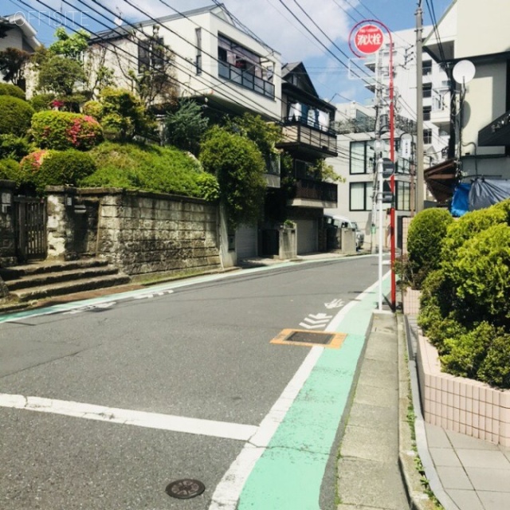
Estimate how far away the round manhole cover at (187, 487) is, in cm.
336.5
